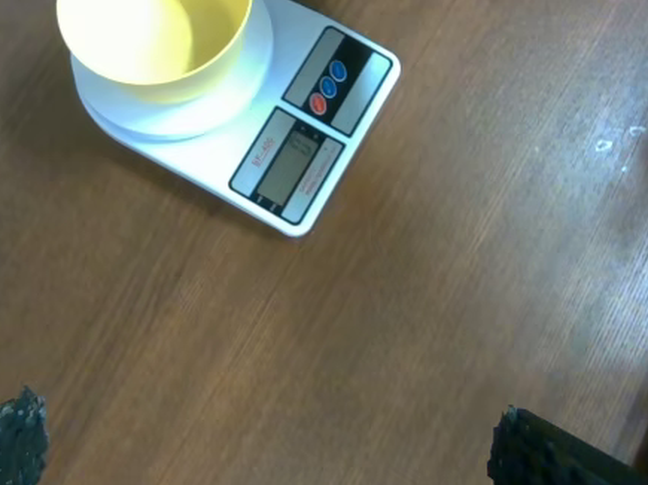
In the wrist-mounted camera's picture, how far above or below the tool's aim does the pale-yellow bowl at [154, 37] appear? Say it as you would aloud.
up: six centimetres

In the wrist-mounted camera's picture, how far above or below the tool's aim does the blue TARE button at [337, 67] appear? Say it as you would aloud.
up: four centimetres

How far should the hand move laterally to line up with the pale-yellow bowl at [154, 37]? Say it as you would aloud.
left: eight centimetres

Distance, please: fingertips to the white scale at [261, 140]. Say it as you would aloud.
twenty-six centimetres

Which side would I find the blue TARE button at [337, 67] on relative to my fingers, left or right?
right

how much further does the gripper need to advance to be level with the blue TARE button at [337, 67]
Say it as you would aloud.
thirty centimetres

